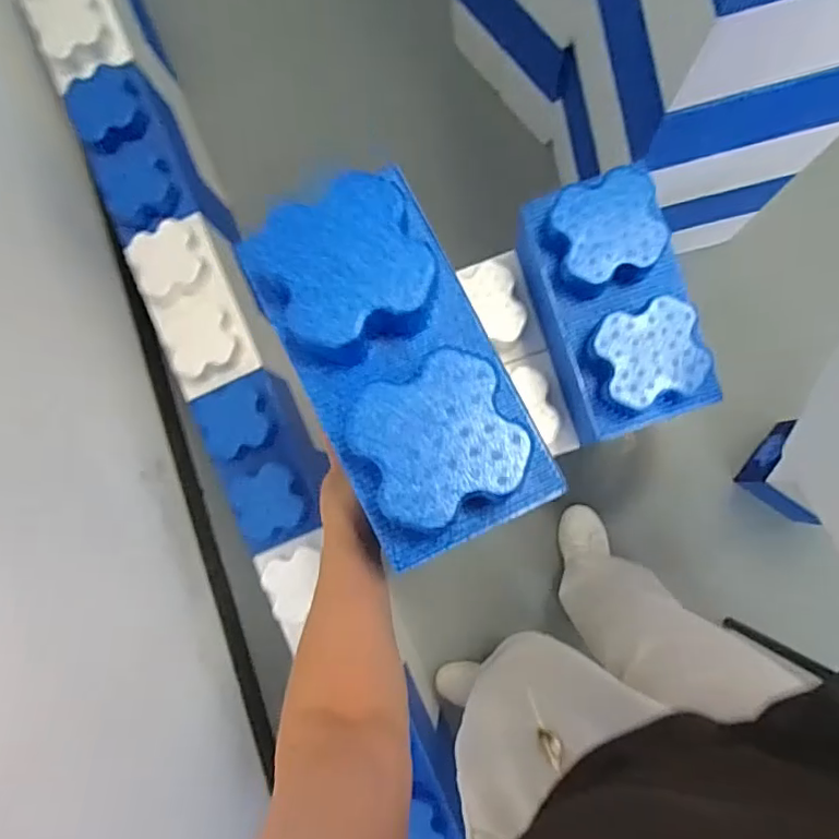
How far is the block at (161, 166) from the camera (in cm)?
120.1
